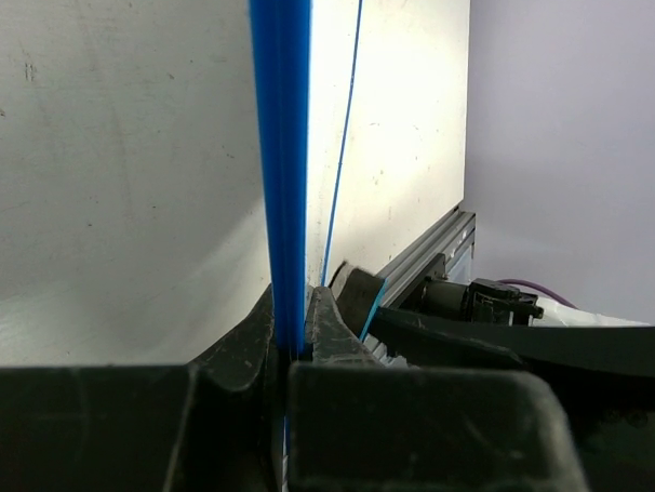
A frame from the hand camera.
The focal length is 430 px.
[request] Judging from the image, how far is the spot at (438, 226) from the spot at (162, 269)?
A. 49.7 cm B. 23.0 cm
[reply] A
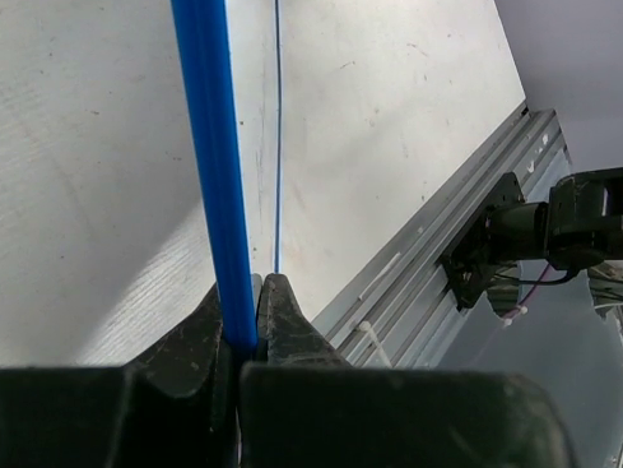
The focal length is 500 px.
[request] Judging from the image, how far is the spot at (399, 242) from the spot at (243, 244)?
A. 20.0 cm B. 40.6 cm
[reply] B
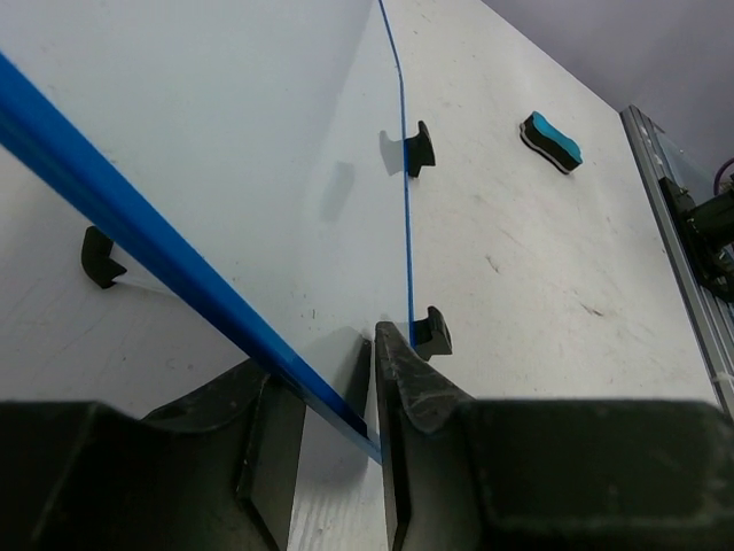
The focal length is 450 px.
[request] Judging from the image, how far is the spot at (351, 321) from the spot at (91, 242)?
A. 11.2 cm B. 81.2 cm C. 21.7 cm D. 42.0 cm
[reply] A
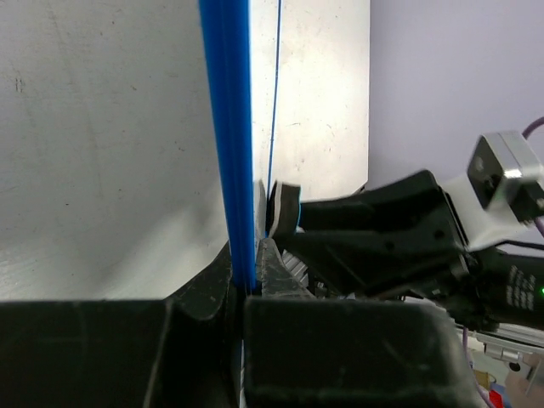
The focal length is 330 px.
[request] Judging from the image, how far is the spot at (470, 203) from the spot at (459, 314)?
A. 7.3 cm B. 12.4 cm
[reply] B
